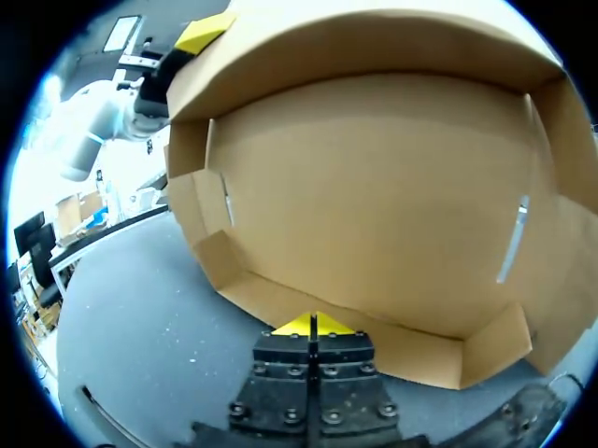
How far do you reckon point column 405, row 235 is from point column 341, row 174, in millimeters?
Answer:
42 mm.
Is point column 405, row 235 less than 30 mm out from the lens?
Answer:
No.
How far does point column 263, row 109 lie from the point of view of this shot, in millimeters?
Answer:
100 mm.
